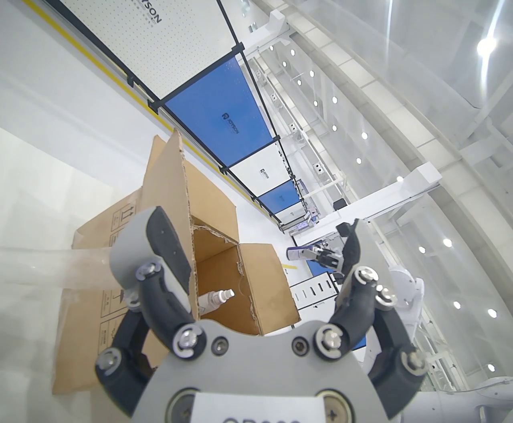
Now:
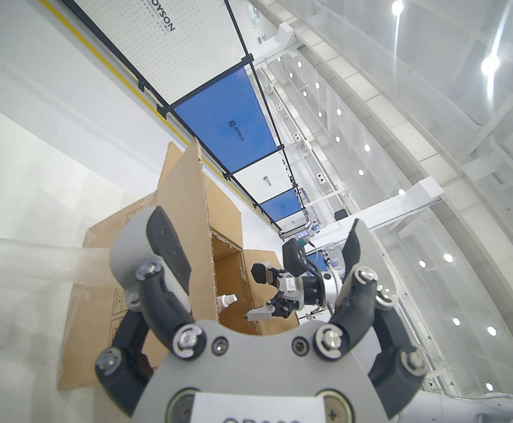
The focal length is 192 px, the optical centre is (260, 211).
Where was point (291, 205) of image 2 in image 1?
[290, 196]
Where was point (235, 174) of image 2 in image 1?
[231, 168]
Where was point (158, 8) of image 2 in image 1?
[144, 0]
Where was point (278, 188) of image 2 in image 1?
[275, 180]
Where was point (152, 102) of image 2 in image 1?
[142, 97]
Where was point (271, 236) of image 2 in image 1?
[271, 229]
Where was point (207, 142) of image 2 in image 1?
[200, 136]
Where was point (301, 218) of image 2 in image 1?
[300, 210]
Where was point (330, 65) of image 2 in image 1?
[323, 51]
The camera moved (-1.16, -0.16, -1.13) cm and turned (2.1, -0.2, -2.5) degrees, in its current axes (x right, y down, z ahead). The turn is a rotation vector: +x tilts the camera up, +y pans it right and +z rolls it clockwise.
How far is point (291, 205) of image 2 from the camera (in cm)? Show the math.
Match in image 1: (290, 196)
Lens distortion: small
With the camera's turn undone = (290, 196) rotated by (-2.1, 0.2, 2.5) degrees = (291, 204)
Parallax in y = 204 − 205 = -1 px, too small to triangulate
Depth ≈ 491.6 cm
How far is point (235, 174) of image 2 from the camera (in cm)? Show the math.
Match in image 1: (231, 168)
Lens distortion: small
With the camera's turn undone = (231, 168) rotated by (-2.1, 0.2, 2.5) degrees = (234, 174)
Parallax in x = 234 − 235 = -1 px, too small to triangulate
Depth ≈ 337.9 cm
